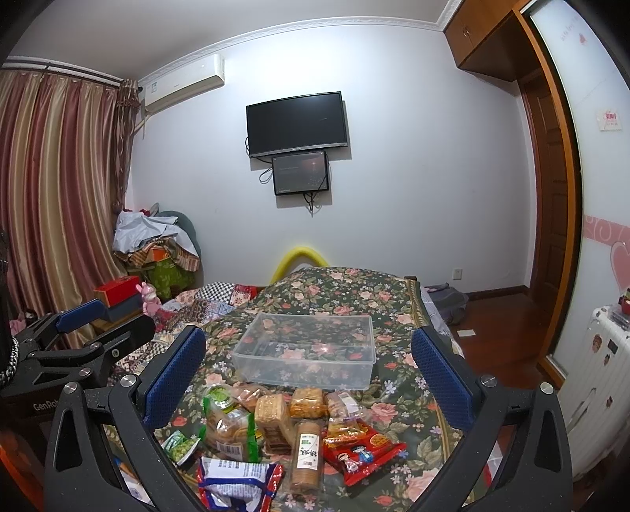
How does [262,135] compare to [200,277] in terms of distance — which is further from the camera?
[200,277]

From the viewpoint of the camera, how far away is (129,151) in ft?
5.615

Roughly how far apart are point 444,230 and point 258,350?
1.691 metres

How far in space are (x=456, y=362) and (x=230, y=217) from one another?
1929 mm

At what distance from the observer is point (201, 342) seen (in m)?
0.103

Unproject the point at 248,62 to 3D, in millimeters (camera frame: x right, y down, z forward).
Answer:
(-492, -1648, 1470)

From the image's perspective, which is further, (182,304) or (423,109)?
(423,109)

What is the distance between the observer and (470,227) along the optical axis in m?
1.612

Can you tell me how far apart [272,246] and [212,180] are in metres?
0.734

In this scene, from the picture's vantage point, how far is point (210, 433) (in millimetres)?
256

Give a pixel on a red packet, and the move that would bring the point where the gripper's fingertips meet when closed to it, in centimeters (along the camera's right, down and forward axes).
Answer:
(362, 449), offset (6.7, 19.8, 10.2)

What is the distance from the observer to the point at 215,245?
75.36 inches

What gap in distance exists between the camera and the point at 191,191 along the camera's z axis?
5.996 ft

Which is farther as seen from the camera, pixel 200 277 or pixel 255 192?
pixel 200 277

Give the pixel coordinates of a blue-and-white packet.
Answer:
[236, 479]

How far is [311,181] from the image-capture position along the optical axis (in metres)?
1.624

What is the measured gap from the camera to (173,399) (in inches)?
2.94

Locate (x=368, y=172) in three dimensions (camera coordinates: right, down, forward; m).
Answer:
(0.433, -0.634, 1.624)

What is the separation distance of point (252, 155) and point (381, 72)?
1.197 m
